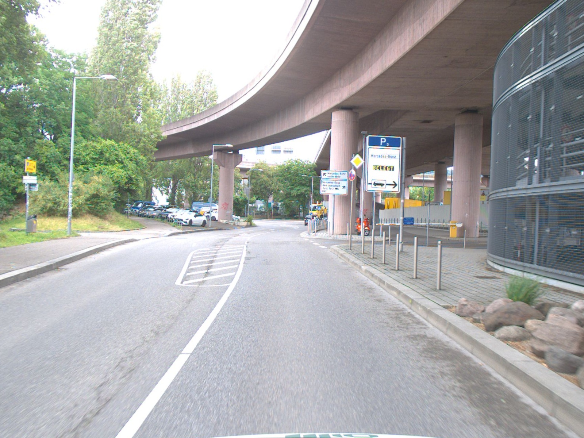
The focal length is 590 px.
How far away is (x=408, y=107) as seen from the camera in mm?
43162

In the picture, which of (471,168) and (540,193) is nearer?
(540,193)

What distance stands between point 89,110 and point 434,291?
159 feet

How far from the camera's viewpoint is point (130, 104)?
5368 cm

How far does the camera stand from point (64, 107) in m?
47.0

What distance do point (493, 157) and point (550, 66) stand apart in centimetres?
512

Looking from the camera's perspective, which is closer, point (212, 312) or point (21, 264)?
point (212, 312)

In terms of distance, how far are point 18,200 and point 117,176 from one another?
7996mm

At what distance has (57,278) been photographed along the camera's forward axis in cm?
1409

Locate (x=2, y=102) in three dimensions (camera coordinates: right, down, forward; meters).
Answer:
(-23.89, -9.12, 48.88)

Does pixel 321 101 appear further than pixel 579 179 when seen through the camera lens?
Yes

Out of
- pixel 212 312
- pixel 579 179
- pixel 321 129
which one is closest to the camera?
pixel 212 312

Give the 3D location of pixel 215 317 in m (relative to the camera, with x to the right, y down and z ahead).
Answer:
(-1.15, 1.41, 8.87)

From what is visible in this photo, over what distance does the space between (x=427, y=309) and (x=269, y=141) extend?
60.2 m

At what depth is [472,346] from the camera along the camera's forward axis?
6979 mm

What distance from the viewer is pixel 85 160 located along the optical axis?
48073 millimetres

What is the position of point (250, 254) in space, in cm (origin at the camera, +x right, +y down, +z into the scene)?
(-157, 127, 2230)

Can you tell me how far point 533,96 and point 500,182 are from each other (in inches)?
125

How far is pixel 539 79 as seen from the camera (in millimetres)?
13845

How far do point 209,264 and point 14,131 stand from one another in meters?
34.3

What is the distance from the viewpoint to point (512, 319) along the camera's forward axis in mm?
7257

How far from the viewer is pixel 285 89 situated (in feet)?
166

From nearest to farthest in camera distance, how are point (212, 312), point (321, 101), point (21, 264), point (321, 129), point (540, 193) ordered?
point (212, 312)
point (540, 193)
point (21, 264)
point (321, 101)
point (321, 129)
